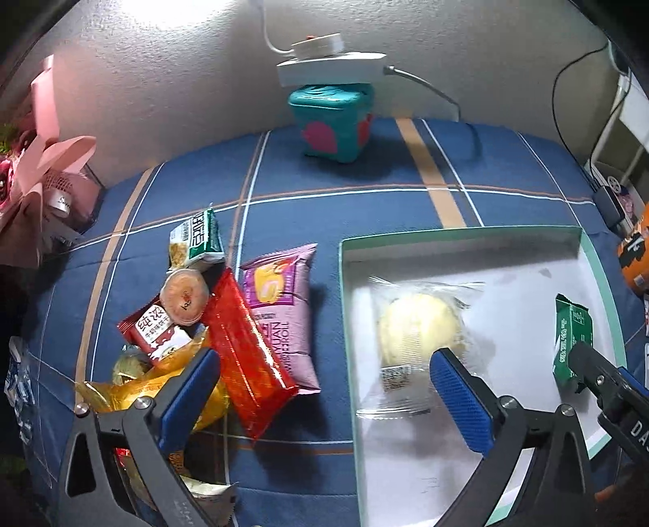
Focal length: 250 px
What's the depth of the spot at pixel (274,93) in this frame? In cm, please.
27.1 cm.
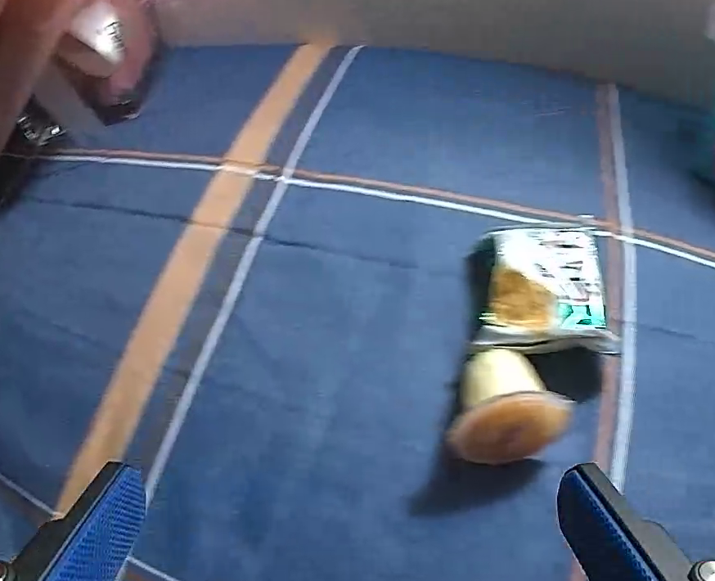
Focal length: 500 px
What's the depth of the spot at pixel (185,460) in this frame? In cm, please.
20.1 cm.
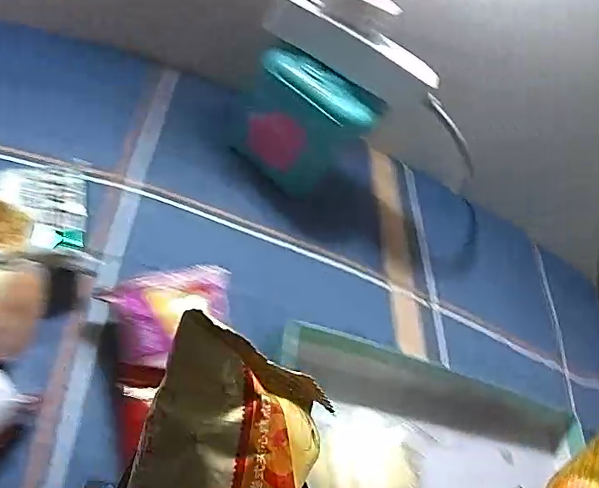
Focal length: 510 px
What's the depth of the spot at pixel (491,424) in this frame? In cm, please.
35.0 cm.
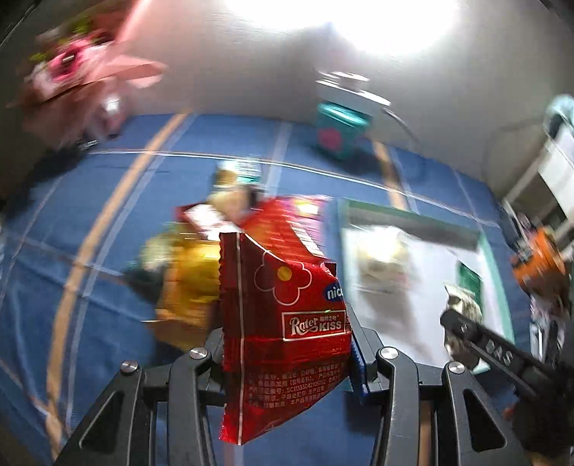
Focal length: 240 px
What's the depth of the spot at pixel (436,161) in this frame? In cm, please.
48.2 cm.
